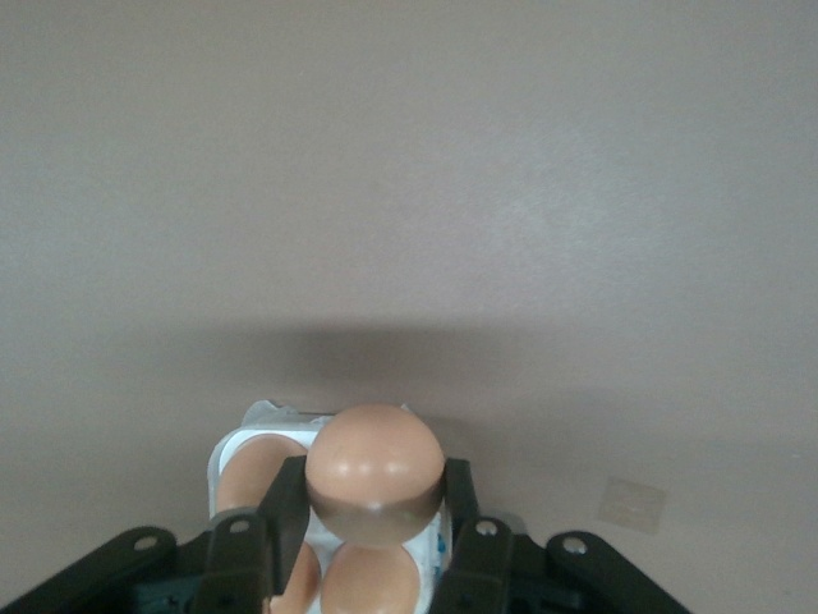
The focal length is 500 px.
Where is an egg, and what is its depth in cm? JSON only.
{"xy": [376, 461], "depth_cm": 13.4}
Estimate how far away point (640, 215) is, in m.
0.236
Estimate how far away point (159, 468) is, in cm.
26.5
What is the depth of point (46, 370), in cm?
26.8
